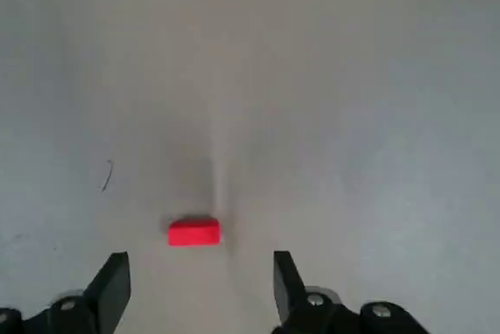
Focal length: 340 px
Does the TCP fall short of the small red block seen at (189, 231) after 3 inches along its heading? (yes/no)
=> no
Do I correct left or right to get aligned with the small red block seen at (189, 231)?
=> That's left.
